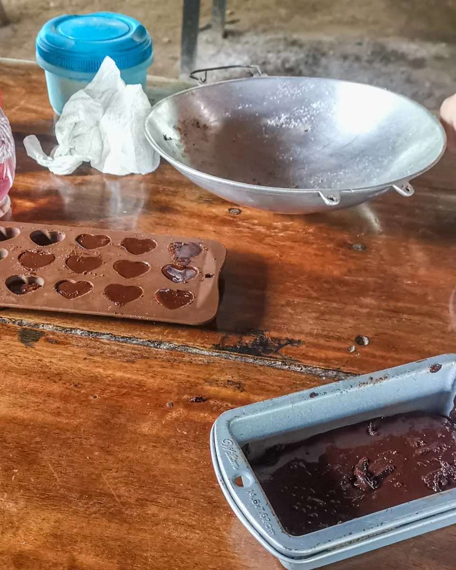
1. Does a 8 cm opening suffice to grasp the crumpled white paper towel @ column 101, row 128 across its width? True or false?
false
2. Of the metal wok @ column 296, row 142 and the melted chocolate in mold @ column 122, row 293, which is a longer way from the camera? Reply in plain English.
Out of the metal wok @ column 296, row 142 and the melted chocolate in mold @ column 122, row 293, the one further from the camera is the metal wok.
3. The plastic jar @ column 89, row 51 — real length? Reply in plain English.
Physically, the plastic jar @ column 89, row 51 is about 11.3 cm in length.
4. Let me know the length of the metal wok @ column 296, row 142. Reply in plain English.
End to end, the metal wok @ column 296, row 142 spans about 28.3 cm.
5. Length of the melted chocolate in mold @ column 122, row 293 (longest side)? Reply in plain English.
A ruler laid along the melted chocolate in mold @ column 122, row 293 would read about 2.9 cm.
